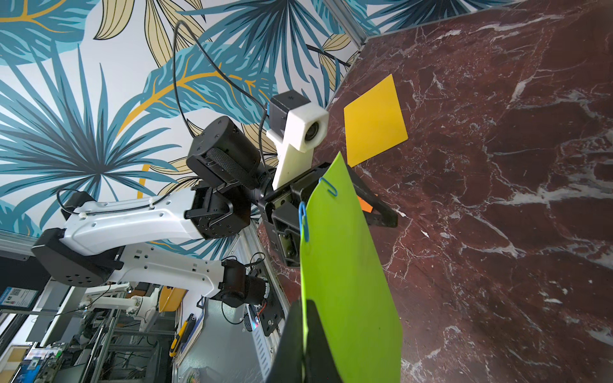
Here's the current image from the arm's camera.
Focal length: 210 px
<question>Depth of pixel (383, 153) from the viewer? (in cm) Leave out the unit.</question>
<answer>47.1</answer>
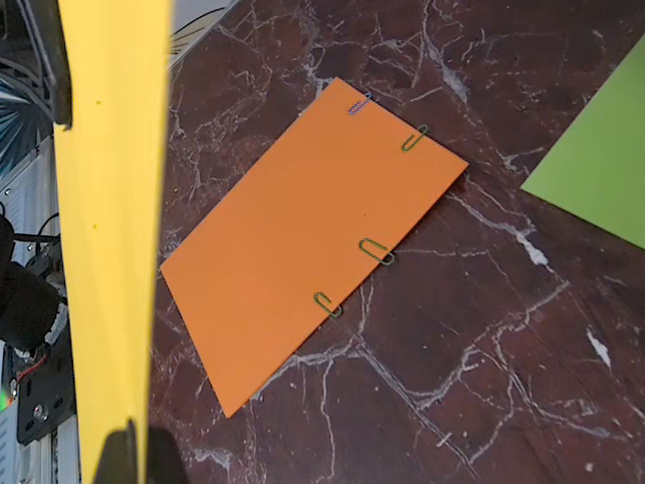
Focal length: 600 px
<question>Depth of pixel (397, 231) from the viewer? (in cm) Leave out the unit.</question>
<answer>41.0</answer>
